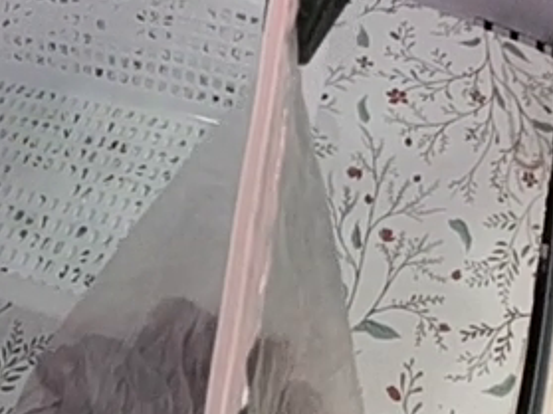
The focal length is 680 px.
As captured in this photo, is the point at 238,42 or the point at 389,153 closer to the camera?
the point at 238,42

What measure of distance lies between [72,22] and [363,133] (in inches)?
9.44

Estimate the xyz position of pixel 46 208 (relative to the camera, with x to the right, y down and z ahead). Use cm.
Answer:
(-15.9, 0.0, 45.0)

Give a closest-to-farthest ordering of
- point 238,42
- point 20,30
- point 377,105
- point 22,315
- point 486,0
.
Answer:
point 22,315 → point 238,42 → point 20,30 → point 377,105 → point 486,0

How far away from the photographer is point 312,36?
0.146 meters

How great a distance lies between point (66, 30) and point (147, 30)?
2.68 inches

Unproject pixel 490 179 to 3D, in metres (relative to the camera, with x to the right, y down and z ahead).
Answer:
(0.170, -0.023, 0.520)

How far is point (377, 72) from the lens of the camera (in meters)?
0.576

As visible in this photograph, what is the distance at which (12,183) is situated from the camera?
0.459m

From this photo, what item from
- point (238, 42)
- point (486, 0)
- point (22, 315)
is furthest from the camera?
point (486, 0)

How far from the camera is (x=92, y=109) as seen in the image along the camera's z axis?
1.672 feet

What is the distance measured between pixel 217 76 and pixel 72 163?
0.406ft

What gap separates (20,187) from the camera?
1.504 ft

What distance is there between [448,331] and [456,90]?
238 mm

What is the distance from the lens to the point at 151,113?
0.514m

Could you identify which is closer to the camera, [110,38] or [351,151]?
[110,38]

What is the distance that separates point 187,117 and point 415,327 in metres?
0.232

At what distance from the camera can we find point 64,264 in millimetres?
426

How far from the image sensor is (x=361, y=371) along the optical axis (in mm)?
410

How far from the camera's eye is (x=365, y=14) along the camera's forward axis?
2.046ft

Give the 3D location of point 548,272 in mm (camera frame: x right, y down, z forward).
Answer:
(205, 46, 480)

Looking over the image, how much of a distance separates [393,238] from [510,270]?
90mm

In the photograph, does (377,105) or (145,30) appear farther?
(377,105)
